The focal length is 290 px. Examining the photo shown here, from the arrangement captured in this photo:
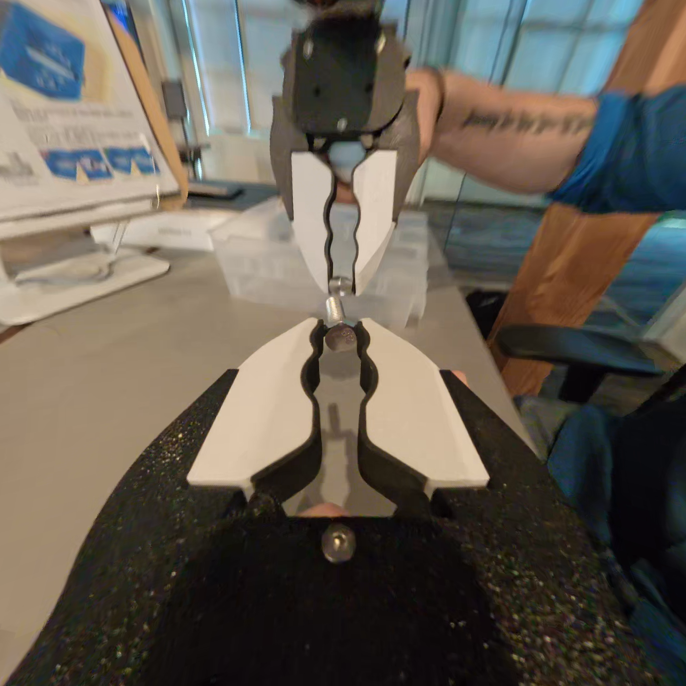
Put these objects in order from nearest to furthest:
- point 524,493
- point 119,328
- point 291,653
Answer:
point 291,653 < point 524,493 < point 119,328

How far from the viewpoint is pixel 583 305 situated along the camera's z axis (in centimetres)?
83.8

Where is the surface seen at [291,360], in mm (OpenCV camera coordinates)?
(-18, 6, 98)

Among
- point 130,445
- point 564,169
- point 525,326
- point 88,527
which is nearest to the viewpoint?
point 88,527

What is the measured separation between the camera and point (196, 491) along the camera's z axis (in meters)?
0.060

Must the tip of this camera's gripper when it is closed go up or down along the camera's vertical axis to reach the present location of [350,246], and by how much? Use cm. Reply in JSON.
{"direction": "up", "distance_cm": 15.8}

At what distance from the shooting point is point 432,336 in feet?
1.281

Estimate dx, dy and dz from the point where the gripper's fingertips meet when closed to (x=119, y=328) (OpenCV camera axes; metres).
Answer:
(-0.287, -0.009, 0.226)

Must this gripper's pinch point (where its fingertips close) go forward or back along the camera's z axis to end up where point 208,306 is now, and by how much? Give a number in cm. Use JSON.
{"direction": "forward", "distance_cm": 27.7}

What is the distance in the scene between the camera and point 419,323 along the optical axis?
1.354ft

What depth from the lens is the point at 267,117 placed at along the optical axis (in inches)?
175.37

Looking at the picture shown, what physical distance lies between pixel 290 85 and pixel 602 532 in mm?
520

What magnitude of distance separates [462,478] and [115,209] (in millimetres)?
495

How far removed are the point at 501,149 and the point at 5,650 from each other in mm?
510

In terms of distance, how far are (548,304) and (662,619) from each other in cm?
75.5

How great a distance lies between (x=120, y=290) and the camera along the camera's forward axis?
1.460 feet

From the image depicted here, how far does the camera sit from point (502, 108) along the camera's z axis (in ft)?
0.878

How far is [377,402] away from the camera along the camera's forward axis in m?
0.082

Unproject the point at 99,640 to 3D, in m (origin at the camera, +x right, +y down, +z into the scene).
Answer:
(-0.033, 0.040, 0.039)

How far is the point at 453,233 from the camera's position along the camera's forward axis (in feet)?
11.065

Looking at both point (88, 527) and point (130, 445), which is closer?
point (88, 527)

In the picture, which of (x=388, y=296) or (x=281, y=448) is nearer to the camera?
(x=281, y=448)

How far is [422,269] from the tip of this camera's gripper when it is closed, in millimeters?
241

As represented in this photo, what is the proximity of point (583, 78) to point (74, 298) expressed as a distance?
225.48 inches

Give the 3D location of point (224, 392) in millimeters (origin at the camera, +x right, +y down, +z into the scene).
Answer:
(-35, 15, 85)

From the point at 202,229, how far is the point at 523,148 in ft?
1.737

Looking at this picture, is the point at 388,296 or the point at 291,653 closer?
the point at 291,653
